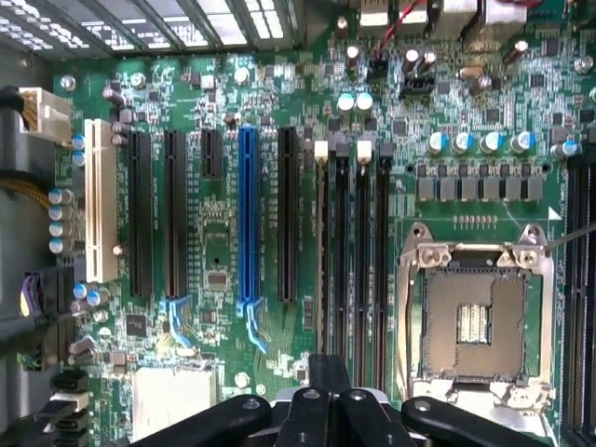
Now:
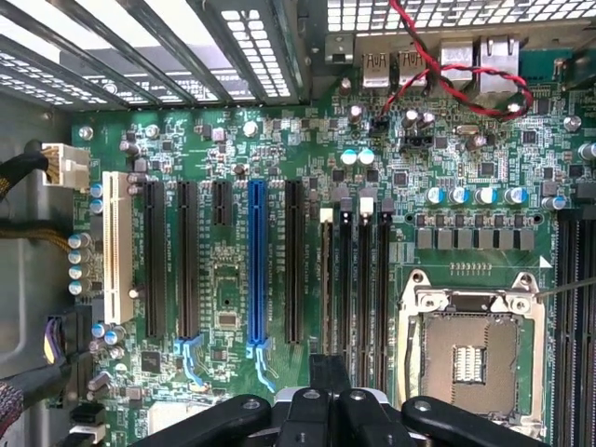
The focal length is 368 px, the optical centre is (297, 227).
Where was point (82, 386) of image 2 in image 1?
[63, 349]
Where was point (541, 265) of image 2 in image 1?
[550, 217]
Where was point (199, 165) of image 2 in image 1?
[188, 115]
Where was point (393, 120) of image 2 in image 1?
[392, 65]
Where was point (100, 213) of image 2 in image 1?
[82, 166]
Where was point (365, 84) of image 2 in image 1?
[363, 22]
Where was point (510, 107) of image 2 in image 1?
[517, 46]
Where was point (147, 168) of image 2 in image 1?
[133, 119]
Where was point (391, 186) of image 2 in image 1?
[390, 135]
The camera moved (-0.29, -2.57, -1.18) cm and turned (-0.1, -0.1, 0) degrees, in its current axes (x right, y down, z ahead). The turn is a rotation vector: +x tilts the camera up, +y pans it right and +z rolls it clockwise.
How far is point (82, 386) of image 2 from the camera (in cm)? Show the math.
In image 1: (63, 349)
Lens distortion: small
With the camera's turn undone = (63, 349) rotated by (0.1, 0.1, 0) degrees = (64, 348)
Disparity in y = 348 - 386 = -38 px
Pixels from centre = 348 - 227 = 121 px
Depth = (focal length × move down - pixels from centre × move ahead) / disparity = (368 × (-2.57) - 121 × (-1.18)) / (-38) = (-945.76 - (-142.78)) / (-38) = -802.98 / (-38) = 21.1 cm
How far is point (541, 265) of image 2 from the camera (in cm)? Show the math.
In image 1: (550, 217)
Lens distortion: small
With the camera's turn undone = (550, 217) rotated by (0.1, 0.1, 0) degrees = (551, 216)
Disparity in y = 216 - 265 = -49 px
Pixels from centre = 216 - 227 = -11 px
Depth = (focal length × move down - pixels from centre × move ahead) / disparity = (368 × (-2.57) - (-11) × (-1.18)) / (-49) = (-945.76 - 12.98) / (-49) = -958.74 / (-49) = 19.6 cm
